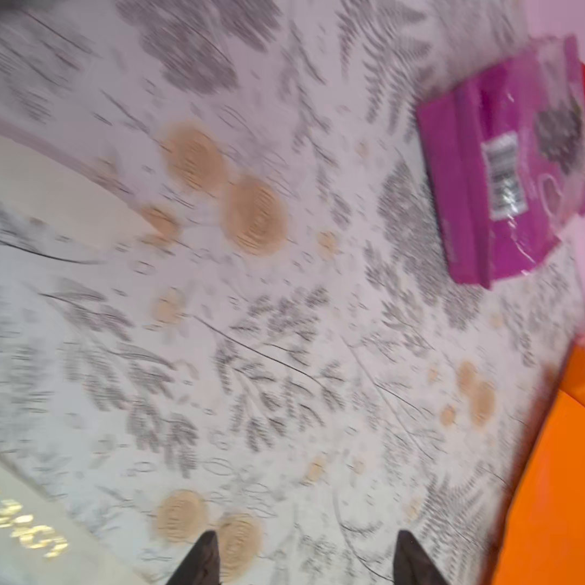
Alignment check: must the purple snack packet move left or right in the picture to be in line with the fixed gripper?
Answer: left
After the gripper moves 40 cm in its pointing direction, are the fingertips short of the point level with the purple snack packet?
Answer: no
